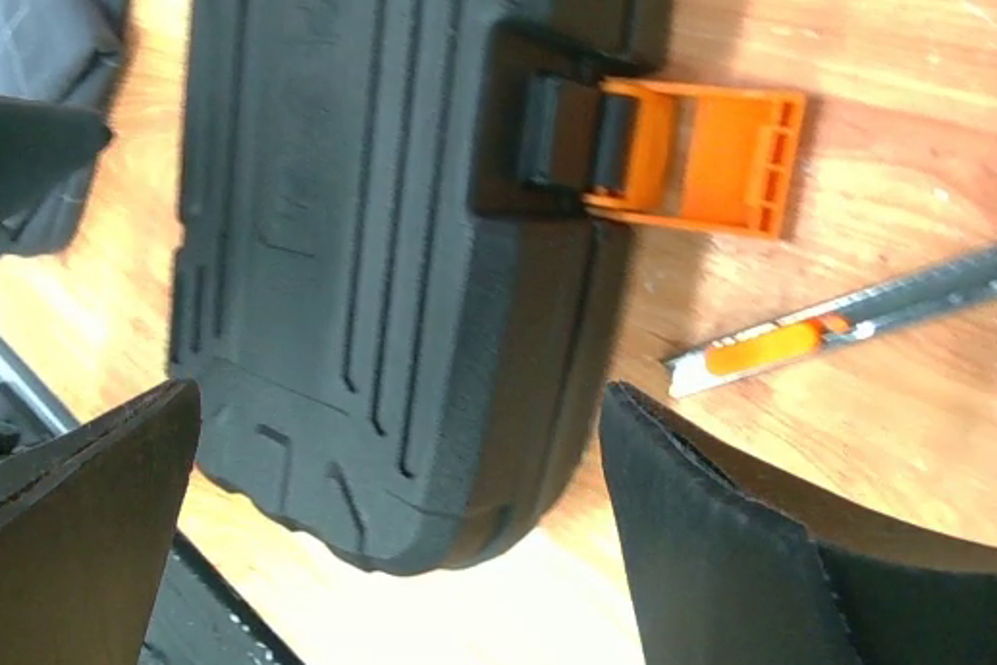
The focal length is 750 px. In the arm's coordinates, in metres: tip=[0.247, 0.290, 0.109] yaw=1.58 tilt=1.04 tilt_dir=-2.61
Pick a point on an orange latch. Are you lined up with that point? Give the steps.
Orange latch: pixel (745, 130)
Spot straight below the gripper: (517, 380)
Gap right in the picture ≈ 0.040 m
Gap up in the picture ≈ 0.063 m
Picture right, in the arm's axes = (cos(yaw), sin(yaw)) = (cos(1.58), sin(1.58)) = (-0.009, 1.000)
Picture up, in the arm's axes = (-sin(yaw), cos(yaw)) = (-1.000, -0.009)
Move = gap right · picture right + gap up · picture up = 0.040 · (-0.009, 1.000) + 0.063 · (-1.000, -0.009) = (-0.063, 0.039) m
Target = tip + move = (0.247, 0.290) + (-0.063, 0.039) = (0.184, 0.329) m
Length of the move = √((-0.063)² + 0.039²) = 0.074 m
Lined up (within 0.02 m)? 0.074 ≥ 0.02, so no
